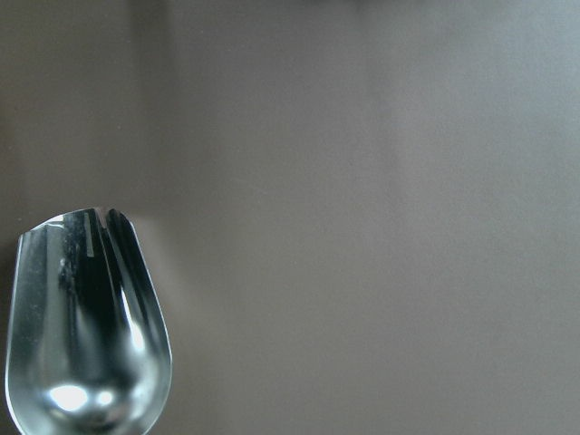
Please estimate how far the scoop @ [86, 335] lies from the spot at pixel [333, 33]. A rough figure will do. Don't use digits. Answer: Twenty-five centimetres.
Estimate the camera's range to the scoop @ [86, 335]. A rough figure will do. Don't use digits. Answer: Twenty-six centimetres.
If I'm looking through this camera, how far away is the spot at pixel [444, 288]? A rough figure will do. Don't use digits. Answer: Thirty centimetres.
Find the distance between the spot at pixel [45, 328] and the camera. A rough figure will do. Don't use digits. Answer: Twenty-six centimetres.
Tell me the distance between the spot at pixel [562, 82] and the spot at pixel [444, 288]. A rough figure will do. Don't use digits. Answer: Seventeen centimetres.
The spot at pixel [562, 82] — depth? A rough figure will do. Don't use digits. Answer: Twenty-nine centimetres.
